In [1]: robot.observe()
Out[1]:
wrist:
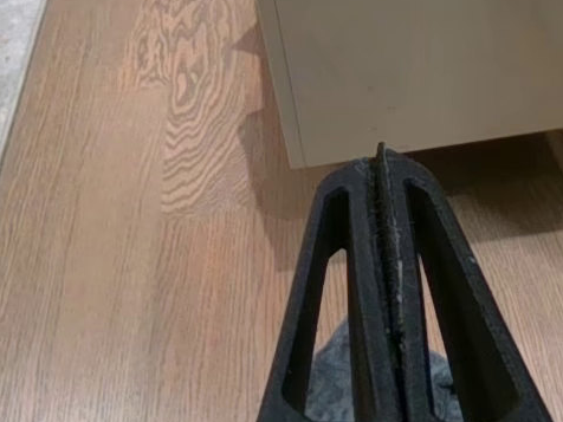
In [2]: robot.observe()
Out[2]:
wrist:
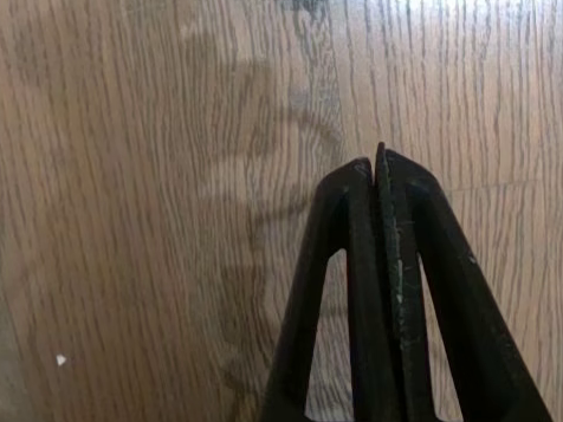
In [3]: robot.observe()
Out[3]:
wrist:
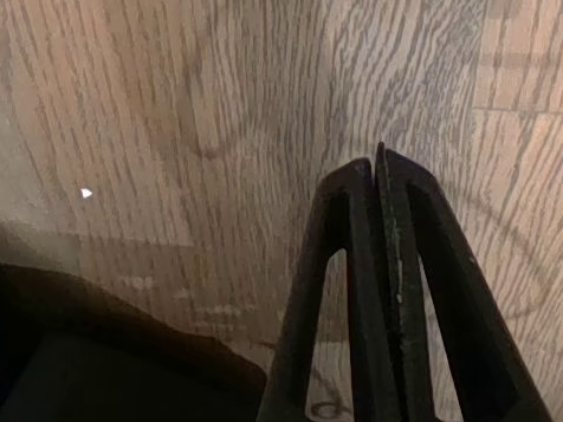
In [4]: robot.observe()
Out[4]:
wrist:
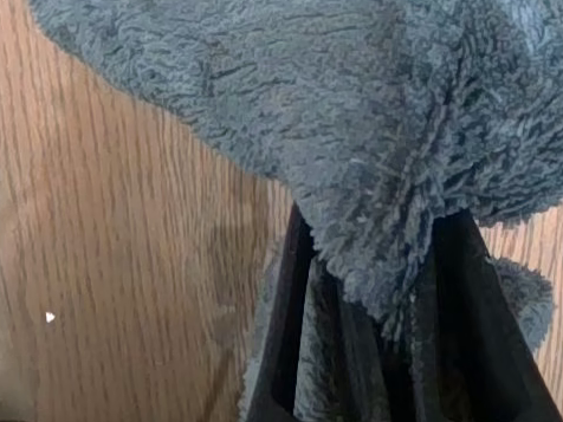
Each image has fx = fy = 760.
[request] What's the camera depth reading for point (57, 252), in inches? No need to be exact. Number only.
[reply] 20
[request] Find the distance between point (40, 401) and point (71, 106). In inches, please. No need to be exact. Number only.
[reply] 9
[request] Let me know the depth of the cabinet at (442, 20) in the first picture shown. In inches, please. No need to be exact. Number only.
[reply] 32
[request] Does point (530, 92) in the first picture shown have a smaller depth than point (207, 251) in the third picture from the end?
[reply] No.
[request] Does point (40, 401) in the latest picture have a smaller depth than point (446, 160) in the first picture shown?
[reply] Yes.
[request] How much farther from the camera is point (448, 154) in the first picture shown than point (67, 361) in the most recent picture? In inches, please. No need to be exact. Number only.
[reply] 21
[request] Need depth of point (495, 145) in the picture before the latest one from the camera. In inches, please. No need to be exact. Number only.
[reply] 15
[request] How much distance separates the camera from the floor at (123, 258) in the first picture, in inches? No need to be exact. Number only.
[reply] 40
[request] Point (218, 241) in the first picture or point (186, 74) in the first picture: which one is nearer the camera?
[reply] point (218, 241) in the first picture
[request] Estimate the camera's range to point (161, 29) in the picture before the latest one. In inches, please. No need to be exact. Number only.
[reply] 14
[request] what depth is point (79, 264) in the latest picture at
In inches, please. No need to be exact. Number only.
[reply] 20
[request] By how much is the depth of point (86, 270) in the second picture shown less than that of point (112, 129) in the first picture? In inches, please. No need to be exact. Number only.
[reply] 27
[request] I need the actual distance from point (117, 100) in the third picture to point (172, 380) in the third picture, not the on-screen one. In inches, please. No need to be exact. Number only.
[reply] 8
